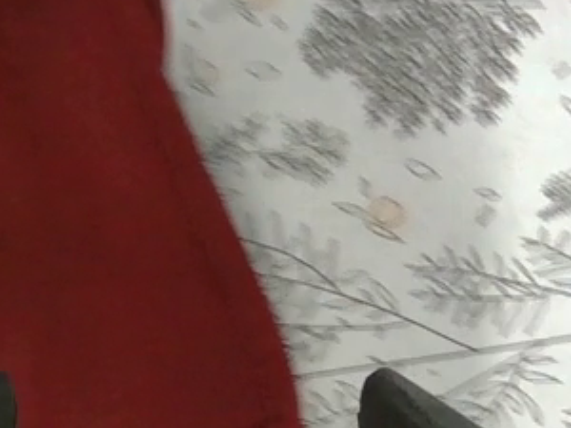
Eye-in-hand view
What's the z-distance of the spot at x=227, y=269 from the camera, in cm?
Approximately 22.0 cm.
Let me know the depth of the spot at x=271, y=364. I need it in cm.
Approximately 21.9 cm.
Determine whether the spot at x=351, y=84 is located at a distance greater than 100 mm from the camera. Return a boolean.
True
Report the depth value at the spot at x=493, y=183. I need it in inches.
Approximately 8.7 in.
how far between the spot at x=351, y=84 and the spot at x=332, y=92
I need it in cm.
Approximately 0.5 cm.
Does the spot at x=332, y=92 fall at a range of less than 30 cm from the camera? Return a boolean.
True
